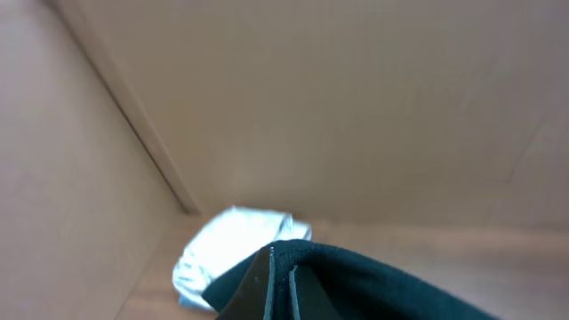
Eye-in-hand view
Say the depth of pixel (472, 28).
[a] 70 cm
[b] 44 cm
Answer: [b] 44 cm
In this picture, how far from the camera is pixel (184, 39)?
[a] 31 cm
[b] 53 cm
Answer: [b] 53 cm
Which is closer to where the photo was taken from, pixel (404, 137) or pixel (166, 129)?
[a] pixel (166, 129)
[b] pixel (404, 137)
Answer: [b] pixel (404, 137)
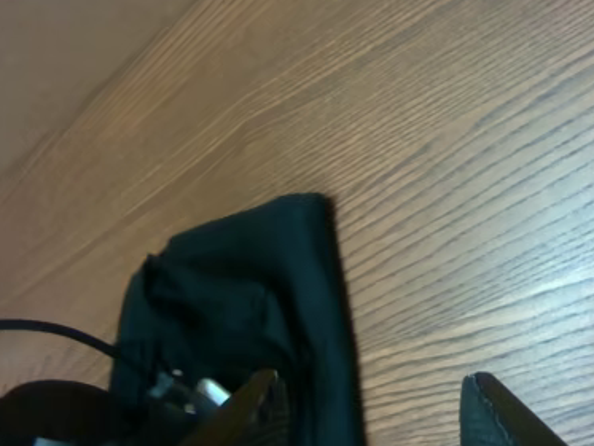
Say the depth of pixel (570, 80).
[a] 87 cm
[b] 30 cm
[c] 17 cm
[d] 51 cm
Answer: [b] 30 cm
In this picture, how far from the camera is pixel (75, 289)?
[a] 25 cm
[b] 60 cm
[c] 39 cm
Answer: [b] 60 cm
Which is closer to where the photo was taken from, pixel (395, 403) or pixel (35, 45)?
[a] pixel (395, 403)
[b] pixel (35, 45)
Answer: [a] pixel (395, 403)
